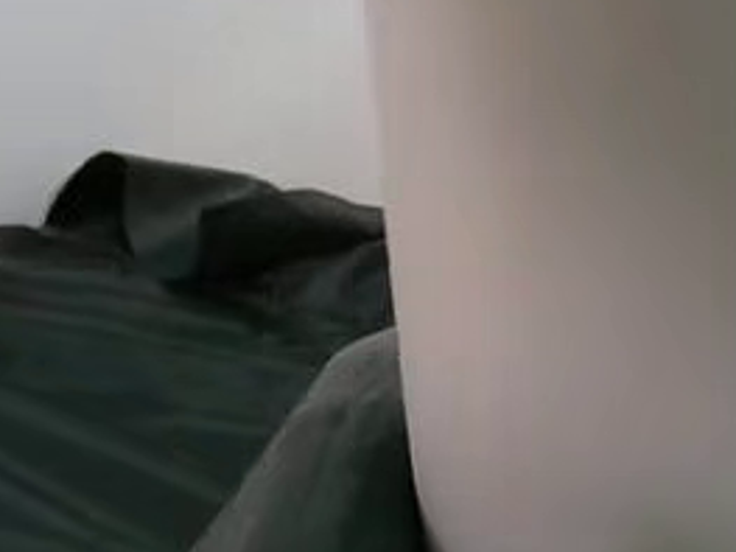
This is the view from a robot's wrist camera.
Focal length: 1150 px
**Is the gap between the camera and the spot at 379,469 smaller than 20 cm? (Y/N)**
Y.

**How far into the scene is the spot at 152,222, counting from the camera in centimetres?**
69.2

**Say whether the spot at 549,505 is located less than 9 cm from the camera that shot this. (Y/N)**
Y.

